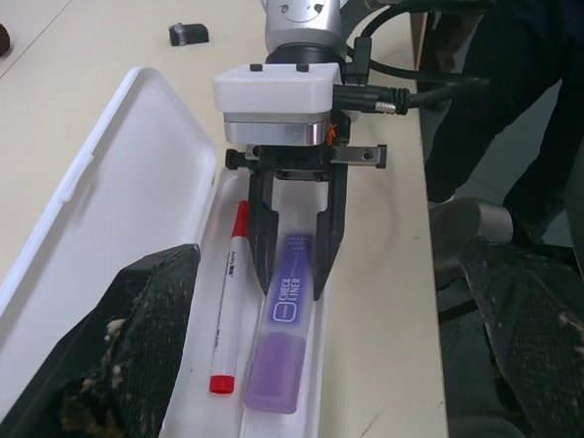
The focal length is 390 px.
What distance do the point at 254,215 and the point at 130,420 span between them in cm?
16.6

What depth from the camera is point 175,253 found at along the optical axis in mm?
93

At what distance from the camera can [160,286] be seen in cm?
7.7

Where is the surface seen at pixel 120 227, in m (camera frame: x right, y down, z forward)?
(-0.093, 0.005, 0.212)

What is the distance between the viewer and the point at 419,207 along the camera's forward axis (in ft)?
0.97

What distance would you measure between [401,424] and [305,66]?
7.82 inches

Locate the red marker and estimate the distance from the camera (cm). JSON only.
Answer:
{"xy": [227, 295], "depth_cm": 24.8}

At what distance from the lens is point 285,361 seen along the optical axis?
0.20m

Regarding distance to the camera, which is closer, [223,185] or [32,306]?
[32,306]

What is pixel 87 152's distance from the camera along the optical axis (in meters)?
0.19

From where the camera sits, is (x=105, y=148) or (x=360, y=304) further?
(x=360, y=304)

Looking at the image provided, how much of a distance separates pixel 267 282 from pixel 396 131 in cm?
19.1

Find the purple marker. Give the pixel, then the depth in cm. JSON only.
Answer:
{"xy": [285, 337], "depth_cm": 21.2}

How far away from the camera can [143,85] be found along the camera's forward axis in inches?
8.92

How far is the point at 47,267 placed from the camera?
0.17m

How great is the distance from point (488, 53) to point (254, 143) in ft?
2.42

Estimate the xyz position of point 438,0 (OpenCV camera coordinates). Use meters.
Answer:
(0.089, -0.133, 0.232)

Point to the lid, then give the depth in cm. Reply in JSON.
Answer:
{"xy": [103, 201], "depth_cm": 20.0}

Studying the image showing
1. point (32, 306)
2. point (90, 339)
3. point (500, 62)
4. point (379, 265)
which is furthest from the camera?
point (500, 62)

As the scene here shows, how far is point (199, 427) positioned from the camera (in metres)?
0.21
